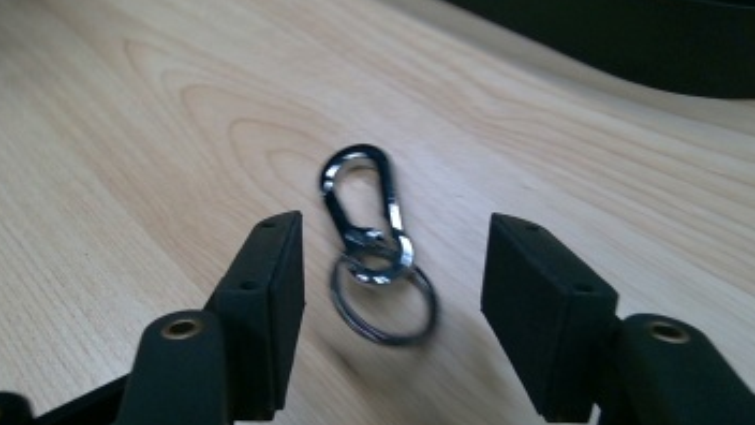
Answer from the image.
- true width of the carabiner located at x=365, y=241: 2 cm.
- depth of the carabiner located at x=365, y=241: 13 cm.
